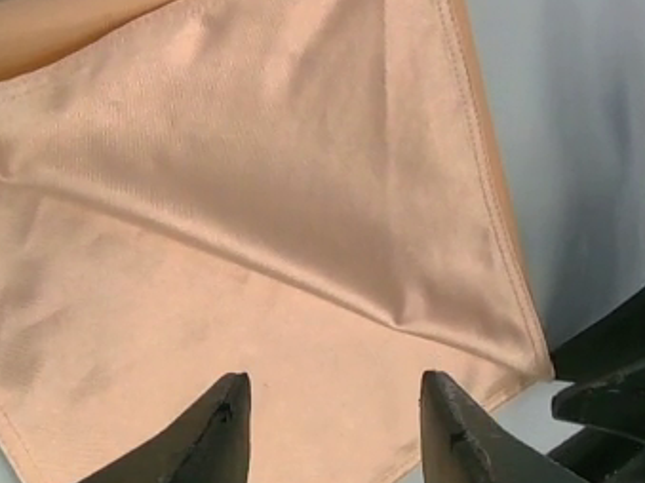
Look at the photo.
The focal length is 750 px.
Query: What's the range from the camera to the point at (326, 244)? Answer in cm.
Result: ~30.6 cm
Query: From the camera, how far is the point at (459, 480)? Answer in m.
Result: ~0.102 m
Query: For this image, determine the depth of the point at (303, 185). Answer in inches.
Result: ~11.6 in
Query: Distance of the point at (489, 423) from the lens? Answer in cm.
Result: ~11.3 cm
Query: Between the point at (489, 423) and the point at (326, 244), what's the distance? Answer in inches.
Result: ~7.7 in
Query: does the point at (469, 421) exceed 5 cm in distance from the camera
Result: yep
